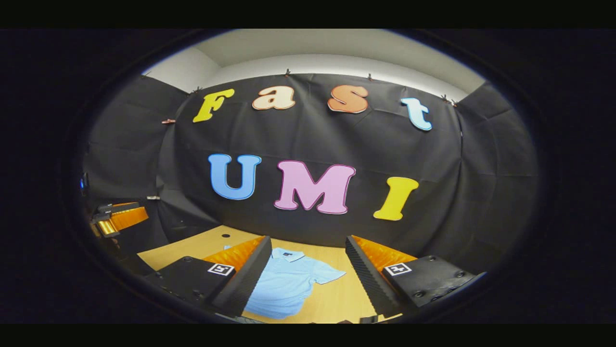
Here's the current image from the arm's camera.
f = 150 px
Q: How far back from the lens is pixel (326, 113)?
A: 62.2 cm
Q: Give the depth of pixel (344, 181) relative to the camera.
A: 69.6 cm
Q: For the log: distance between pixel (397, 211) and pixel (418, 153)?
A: 39.3 cm
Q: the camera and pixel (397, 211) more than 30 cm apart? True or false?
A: True
